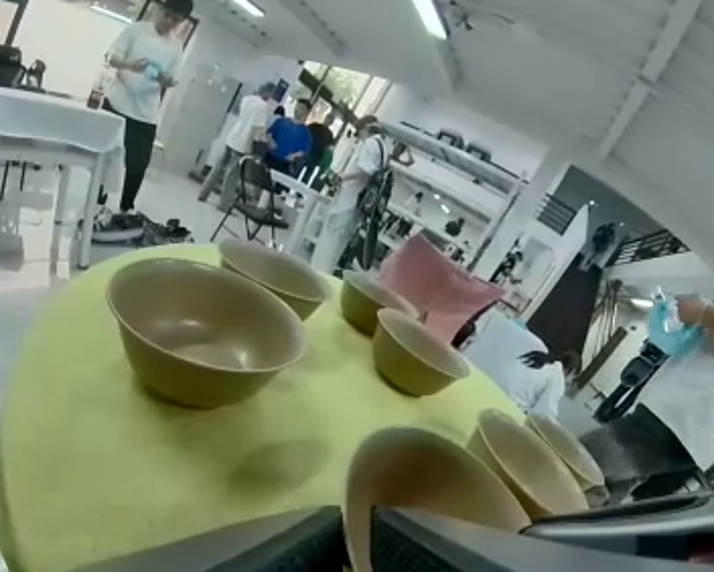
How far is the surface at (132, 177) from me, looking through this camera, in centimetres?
~194.6 cm
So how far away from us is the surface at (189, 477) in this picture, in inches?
~4.5 in
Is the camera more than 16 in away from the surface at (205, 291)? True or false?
False
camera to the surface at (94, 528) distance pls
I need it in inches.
~2.8 in
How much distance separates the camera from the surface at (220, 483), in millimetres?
~121 mm
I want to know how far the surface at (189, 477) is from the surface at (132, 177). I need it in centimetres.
~254.4 cm
